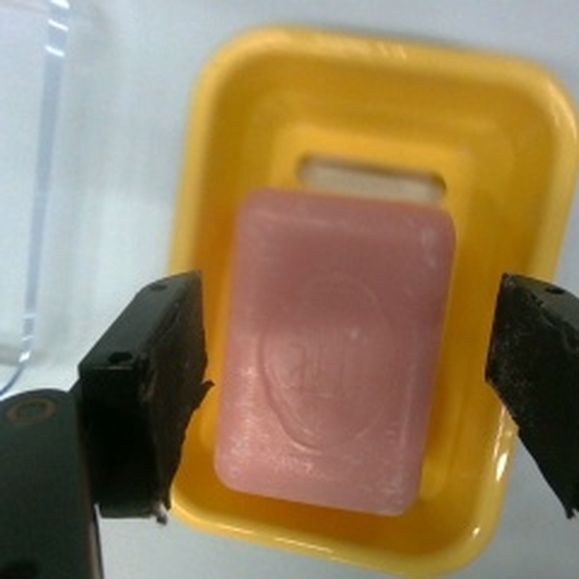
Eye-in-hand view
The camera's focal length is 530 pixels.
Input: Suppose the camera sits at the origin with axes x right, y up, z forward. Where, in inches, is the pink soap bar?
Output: (0.4, 0.3, 4.8)
